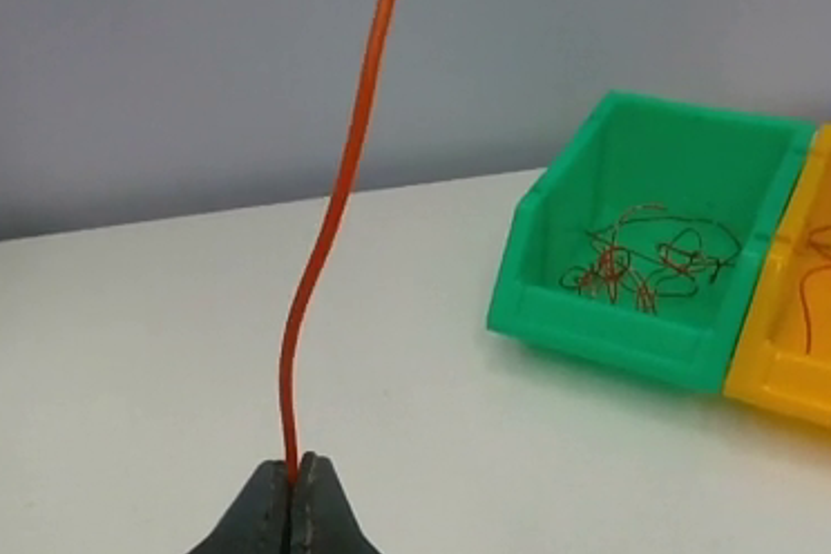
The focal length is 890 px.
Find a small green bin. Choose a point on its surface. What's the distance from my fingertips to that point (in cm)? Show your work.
Where the fingertips would meet: at (297, 477), depth ~ 14.9 cm
Small green bin: at (640, 240), depth ~ 54.2 cm
Forward = object depth - fingertip depth = 54.2 - 14.9 = 39.3 cm
Right of the fingertips ~ 19.7 cm
Down from the fingertips ~ -9.5 cm
Total distance = sqrt(forward**2 + right**2 + down**2) = sqrt(39.3**2 + 19.7**2 + (-9.5)**2) = 45.0 cm
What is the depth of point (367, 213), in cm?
60.9
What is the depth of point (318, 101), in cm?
61.2
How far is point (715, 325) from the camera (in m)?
0.411
